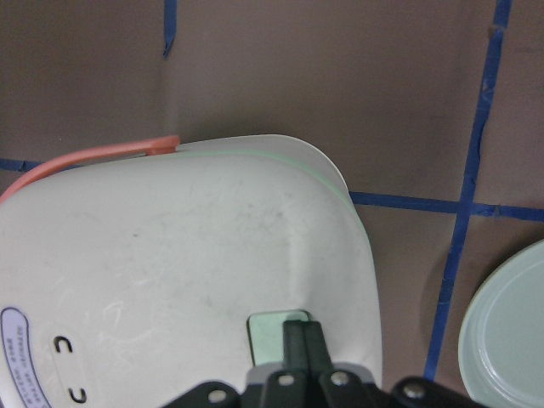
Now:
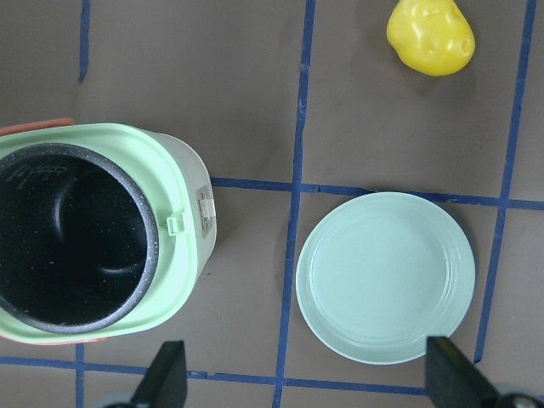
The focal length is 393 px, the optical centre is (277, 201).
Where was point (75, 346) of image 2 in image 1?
hidden
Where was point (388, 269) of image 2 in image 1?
out of view
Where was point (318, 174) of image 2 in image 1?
[500, 191]
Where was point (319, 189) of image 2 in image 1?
[499, 212]
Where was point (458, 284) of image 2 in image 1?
out of view
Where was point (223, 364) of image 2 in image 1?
out of view
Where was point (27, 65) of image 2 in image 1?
[95, 34]
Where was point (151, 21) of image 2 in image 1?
out of view
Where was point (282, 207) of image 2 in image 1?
[441, 235]
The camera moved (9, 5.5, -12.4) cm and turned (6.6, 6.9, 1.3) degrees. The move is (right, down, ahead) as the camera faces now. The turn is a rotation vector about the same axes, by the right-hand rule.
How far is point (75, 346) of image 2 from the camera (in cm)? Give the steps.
In image 1: hidden, so can't triangulate
Depth: about 48.0 cm
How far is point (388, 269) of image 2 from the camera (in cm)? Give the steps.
In image 1: out of view, so can't triangulate
Depth: about 45.8 cm
